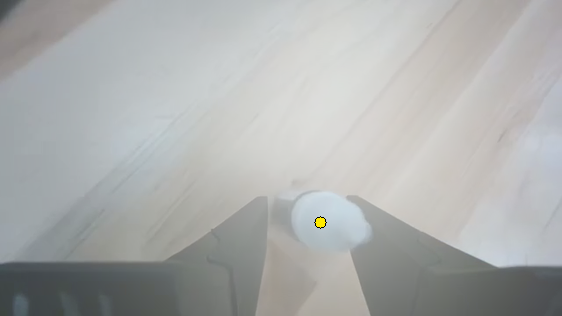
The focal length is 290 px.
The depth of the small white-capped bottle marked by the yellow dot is three inches.
